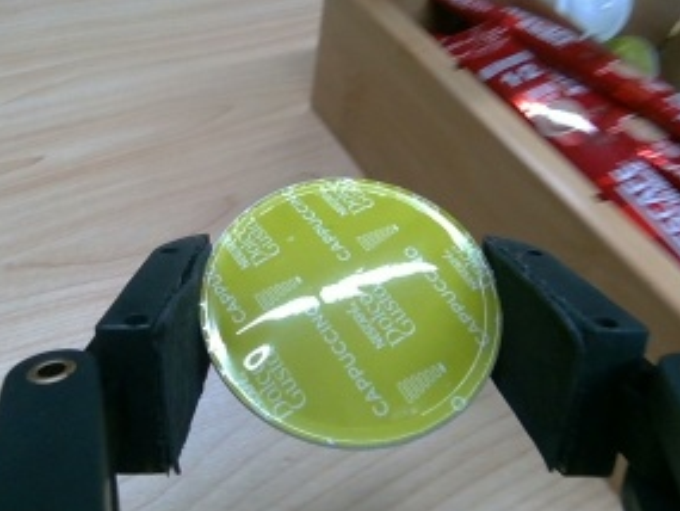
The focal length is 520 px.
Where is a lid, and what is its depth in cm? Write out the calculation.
Position in the image: (351, 309)
Opposite edges: (201, 314), (499, 314)
Span in pixels = 499 - 201 = 298 px
Physical span ≈ 4.6 cm
Depth = focal length · physical span / span in pixels = 520 · 4.6 / 298 = 8.0 cm
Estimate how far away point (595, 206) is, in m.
0.152
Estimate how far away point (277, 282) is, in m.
0.080
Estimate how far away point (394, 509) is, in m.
0.170
